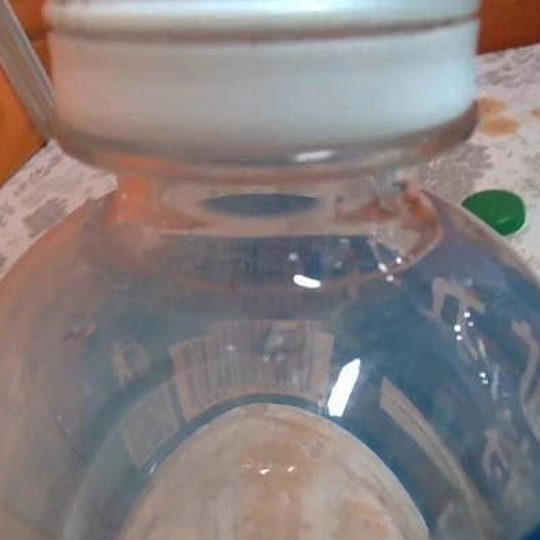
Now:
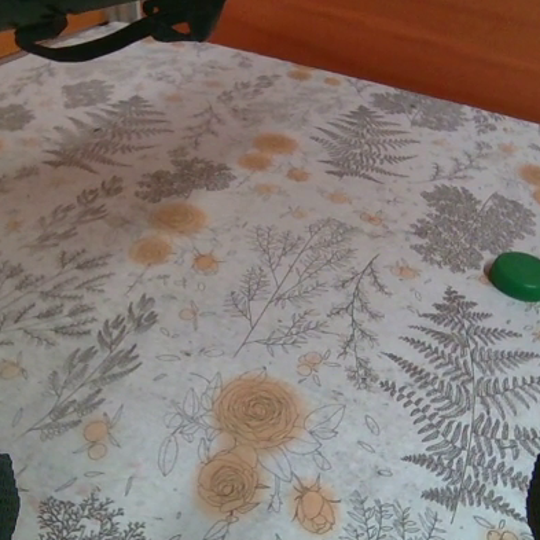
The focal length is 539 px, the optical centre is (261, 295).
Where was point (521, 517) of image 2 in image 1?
out of view
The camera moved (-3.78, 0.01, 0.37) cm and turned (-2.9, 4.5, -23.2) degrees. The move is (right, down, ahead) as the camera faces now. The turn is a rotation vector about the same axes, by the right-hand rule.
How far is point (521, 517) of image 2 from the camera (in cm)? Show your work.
Match in image 1: out of view, so can't triangulate
Depth by eye ≈ 23.6 cm
